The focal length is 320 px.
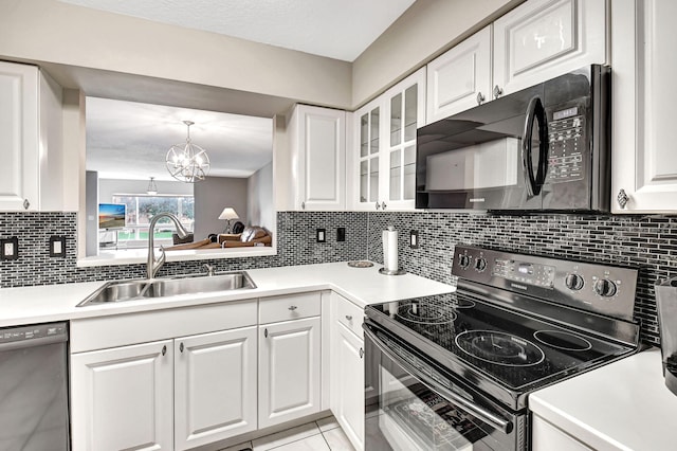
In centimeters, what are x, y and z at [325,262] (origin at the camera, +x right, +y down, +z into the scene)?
(-10, 29, 254)

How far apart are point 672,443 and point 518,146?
0.79 m

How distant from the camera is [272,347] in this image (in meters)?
1.76

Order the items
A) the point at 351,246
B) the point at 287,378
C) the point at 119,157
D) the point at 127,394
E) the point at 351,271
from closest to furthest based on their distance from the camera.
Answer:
the point at 127,394 < the point at 287,378 < the point at 351,271 < the point at 351,246 < the point at 119,157

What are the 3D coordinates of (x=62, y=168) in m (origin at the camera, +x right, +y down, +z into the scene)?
(-1.55, -0.32, 1.82)

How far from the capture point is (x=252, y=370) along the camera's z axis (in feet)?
5.61

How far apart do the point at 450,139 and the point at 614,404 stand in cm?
98

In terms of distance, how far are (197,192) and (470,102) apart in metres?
8.94

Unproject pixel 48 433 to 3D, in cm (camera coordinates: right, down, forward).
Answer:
(-121, 87, 135)

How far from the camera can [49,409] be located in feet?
4.44

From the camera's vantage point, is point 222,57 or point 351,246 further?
point 351,246

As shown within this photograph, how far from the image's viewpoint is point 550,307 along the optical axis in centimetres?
120

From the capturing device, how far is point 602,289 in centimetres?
106

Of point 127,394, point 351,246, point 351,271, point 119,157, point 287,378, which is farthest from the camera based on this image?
point 119,157

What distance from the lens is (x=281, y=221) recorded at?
2396 millimetres

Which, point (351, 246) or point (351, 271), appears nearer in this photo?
point (351, 271)

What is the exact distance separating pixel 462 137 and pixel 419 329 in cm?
75

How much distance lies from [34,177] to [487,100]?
2.07 m

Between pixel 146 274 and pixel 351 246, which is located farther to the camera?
pixel 351 246

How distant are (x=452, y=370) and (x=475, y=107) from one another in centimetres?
92

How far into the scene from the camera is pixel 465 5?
1.30m

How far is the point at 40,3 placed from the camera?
1545 millimetres

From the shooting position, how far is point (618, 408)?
2.27ft
